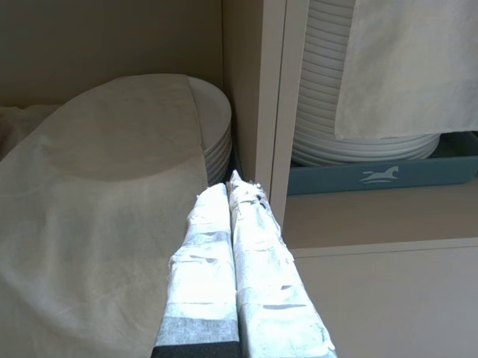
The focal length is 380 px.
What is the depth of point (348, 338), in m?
0.516
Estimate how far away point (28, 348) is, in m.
0.441
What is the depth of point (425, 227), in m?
0.407
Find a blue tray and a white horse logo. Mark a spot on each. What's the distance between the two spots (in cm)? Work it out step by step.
Blue tray: at (454, 161), depth: about 42.7 cm
White horse logo: at (378, 178), depth: about 44.0 cm
Offset across the image: about 8.2 cm
Depth offset = 44.0 - 42.7 = 1.3 cm
Distance = sqrt(offset across the image^2 + depth offset^2) = sqrt(8.2^2 + 1.3^2) = 8.3 cm
